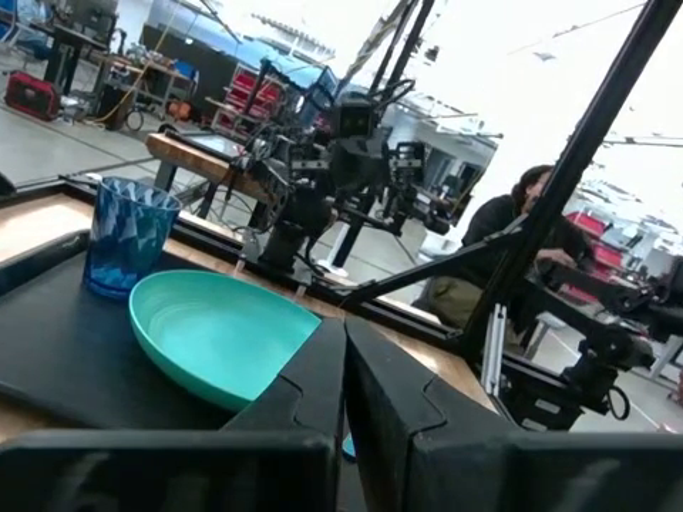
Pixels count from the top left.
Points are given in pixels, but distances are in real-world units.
Between point (256,347) and point (508,307), the distance is 0.48 m.
Seen from the camera, point (638,157) lies at a depth of 4.72 m.
The camera sees point (123,108) at a depth of 5.11 m.
Measured from the camera, point (318,46) is 4.95 m away.
